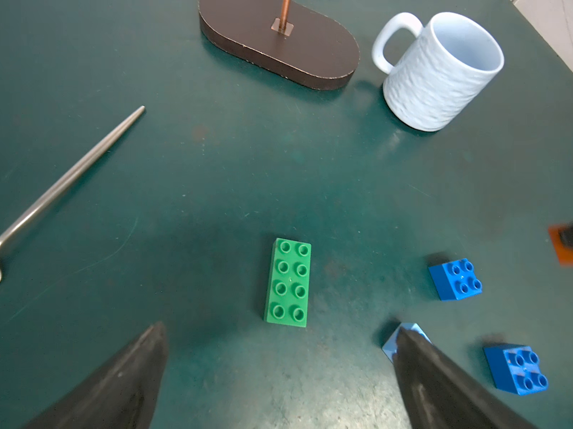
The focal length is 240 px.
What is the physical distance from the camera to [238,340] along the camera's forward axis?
0.627 feet

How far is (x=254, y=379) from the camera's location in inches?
7.26

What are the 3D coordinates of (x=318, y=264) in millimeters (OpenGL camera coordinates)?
(30, -43, -227)

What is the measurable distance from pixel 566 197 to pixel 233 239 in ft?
1.449

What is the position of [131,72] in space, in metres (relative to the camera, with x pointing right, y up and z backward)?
(-0.170, 0.147, -0.257)

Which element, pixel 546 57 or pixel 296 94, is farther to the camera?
pixel 546 57

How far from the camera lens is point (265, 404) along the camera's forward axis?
180 mm

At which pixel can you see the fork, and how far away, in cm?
(34,212), 18.8 cm

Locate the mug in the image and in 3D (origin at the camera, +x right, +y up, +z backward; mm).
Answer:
(439,74), at (166, 142, -260)

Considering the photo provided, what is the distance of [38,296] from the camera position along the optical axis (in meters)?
0.174

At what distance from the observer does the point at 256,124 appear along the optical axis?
26.7cm

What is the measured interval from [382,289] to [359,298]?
0.026m

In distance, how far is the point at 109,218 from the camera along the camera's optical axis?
0.661 feet

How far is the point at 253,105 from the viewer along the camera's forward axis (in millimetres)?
276

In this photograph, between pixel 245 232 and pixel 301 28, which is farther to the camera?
pixel 301 28

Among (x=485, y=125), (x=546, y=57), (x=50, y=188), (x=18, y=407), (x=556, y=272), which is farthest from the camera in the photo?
(x=546, y=57)

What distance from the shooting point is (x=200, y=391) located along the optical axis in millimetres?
175

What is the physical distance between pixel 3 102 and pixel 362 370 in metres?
0.393

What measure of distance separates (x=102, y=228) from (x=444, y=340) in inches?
12.42

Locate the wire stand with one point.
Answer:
[312,52]
